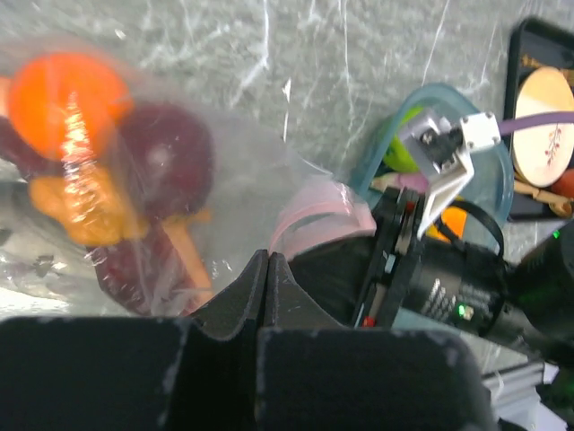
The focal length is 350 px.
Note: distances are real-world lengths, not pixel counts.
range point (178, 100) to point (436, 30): 39.3 centimeters
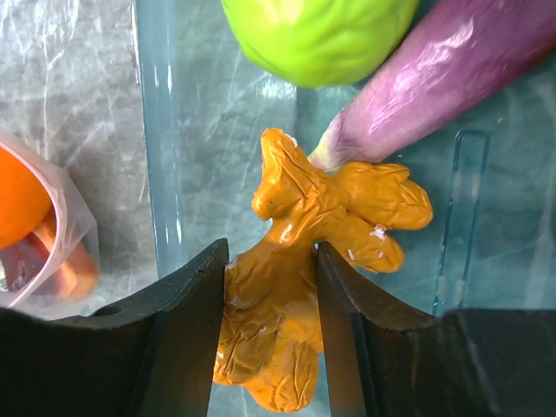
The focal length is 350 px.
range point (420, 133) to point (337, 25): 5.4 centimeters
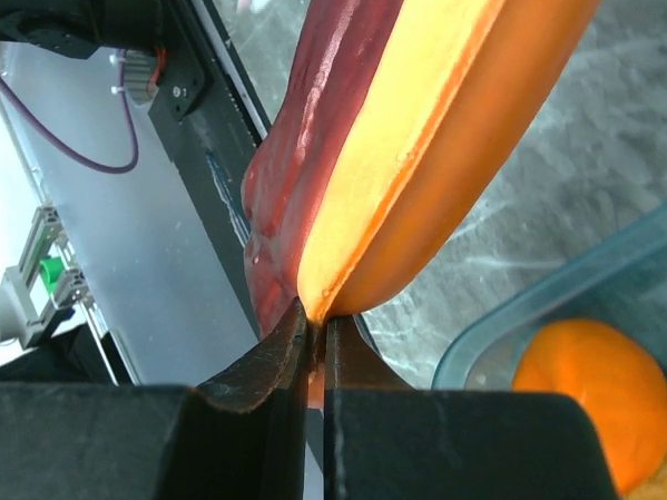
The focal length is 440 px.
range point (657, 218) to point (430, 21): 12.0 centimeters
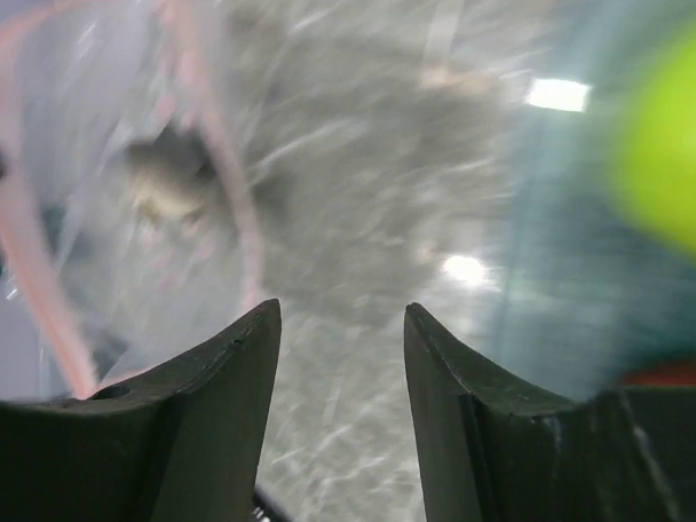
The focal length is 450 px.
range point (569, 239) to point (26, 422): 21.1 centimeters
